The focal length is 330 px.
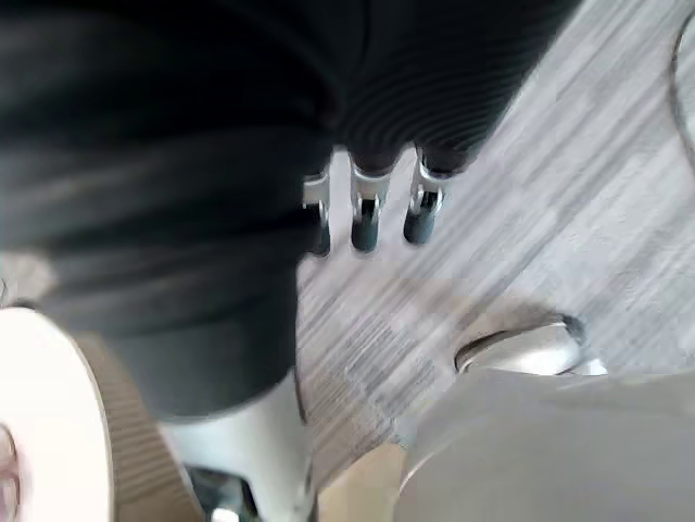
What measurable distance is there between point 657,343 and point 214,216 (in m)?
0.64

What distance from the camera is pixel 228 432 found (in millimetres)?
66

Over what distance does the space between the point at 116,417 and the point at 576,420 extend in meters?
0.58

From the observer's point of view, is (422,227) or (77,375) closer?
(422,227)

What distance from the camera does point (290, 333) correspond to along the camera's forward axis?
71mm

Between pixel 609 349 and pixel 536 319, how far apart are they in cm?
10.2

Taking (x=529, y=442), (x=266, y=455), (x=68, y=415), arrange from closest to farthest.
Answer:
(x=266, y=455)
(x=529, y=442)
(x=68, y=415)

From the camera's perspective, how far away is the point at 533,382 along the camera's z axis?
155 mm

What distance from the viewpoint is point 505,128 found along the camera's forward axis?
1.900ft

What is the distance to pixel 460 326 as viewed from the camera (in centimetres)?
56.1

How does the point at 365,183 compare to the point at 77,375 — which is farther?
the point at 77,375

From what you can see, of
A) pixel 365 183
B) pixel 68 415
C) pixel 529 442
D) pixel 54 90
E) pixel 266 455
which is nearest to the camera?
pixel 54 90

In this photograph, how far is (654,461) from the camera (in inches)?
3.05

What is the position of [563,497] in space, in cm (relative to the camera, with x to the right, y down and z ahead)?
(7.2, 7.1, 10.5)

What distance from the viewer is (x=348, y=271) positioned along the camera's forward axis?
0.65 meters

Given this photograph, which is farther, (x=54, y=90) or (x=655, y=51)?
(x=655, y=51)

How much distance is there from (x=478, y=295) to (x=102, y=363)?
2.017 ft

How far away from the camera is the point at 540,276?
1.738 ft

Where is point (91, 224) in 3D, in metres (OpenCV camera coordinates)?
(-0.034, -0.007, 0.045)

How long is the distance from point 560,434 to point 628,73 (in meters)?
0.70

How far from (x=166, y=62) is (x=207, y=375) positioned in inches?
1.95

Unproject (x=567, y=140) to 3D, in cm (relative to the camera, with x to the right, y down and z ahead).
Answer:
(37.6, -22.1, 54.1)

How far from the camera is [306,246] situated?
0.06 m
